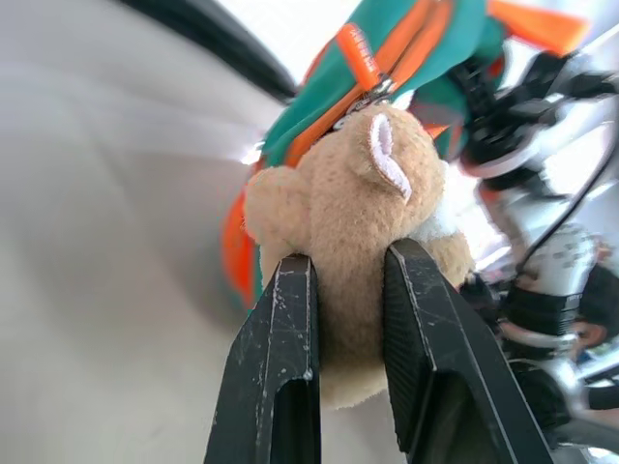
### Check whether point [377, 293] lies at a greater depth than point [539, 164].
no

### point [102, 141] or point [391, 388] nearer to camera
point [391, 388]

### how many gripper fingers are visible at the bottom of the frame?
two

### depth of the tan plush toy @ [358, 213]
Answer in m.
about 0.084 meters

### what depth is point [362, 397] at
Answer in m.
about 0.088 meters

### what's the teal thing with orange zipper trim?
looks like a zippered bag or pouch

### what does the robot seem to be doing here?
It seems to be moving a soft toy by a teal and orange bag, maybe putting it in or taking it out.

